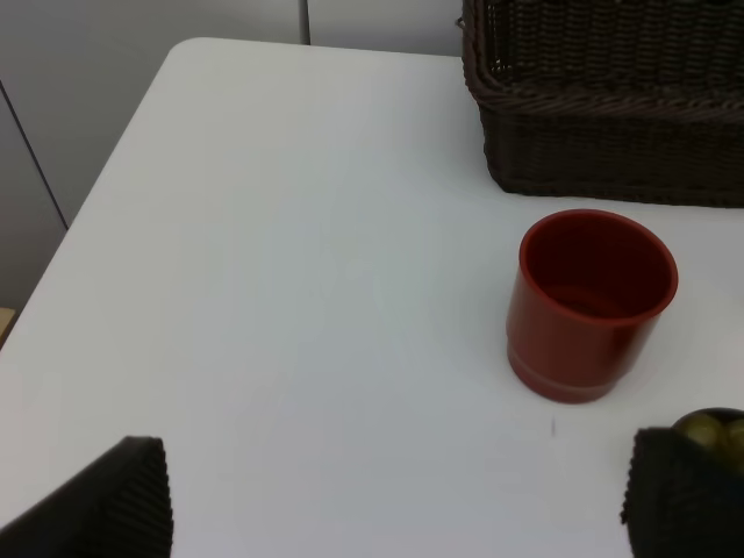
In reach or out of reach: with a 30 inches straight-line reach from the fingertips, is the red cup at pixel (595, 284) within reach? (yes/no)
Yes.

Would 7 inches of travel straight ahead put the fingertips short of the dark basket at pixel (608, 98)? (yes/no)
Yes.

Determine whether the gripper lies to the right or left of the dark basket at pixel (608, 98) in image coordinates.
Left.

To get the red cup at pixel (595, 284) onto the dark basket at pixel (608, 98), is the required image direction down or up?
Up.

